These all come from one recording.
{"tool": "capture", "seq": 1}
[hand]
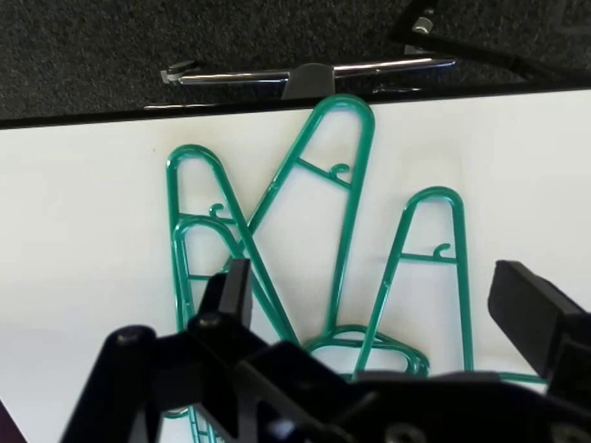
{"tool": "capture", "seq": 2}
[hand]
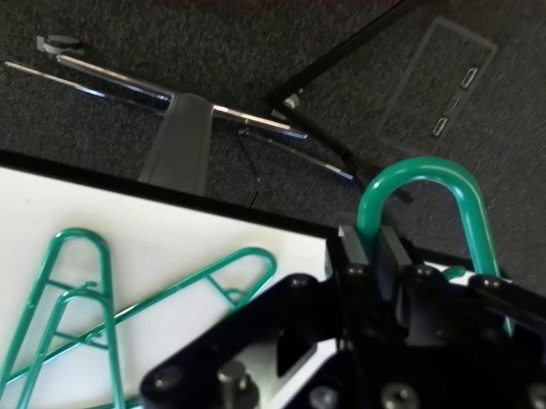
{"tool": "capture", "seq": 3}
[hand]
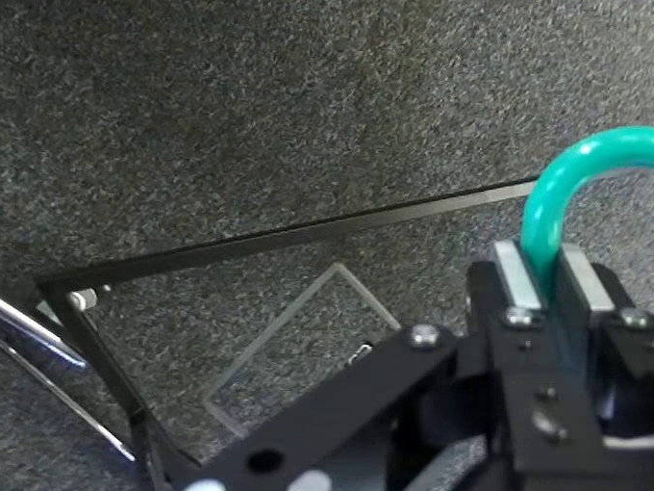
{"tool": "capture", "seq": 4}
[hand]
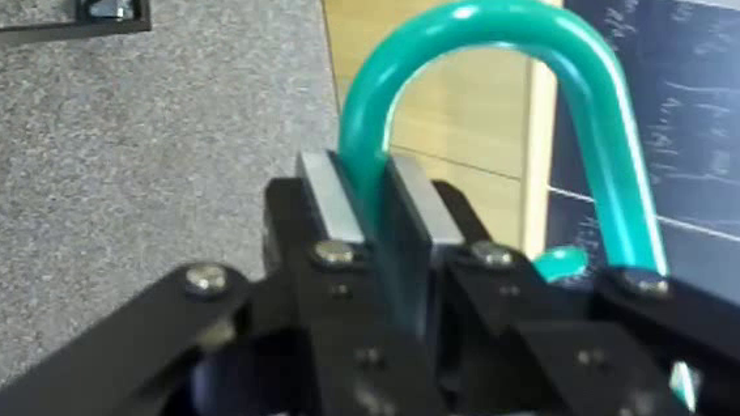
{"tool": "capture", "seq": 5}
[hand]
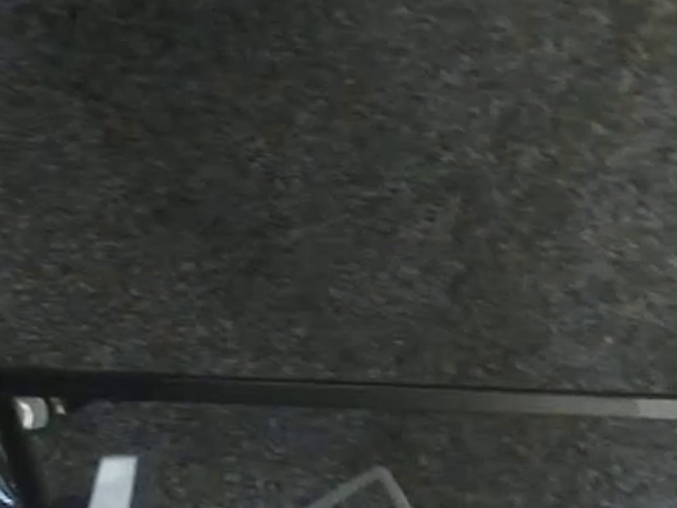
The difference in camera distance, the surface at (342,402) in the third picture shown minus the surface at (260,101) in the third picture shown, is -0.99 m.
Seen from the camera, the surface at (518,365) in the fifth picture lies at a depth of 1.36 m.
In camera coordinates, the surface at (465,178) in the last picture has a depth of 1.33 m.
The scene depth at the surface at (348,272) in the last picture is 1.30 m.
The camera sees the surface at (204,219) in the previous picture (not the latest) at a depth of 2.41 m.
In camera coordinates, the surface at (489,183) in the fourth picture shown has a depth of 3.05 m.
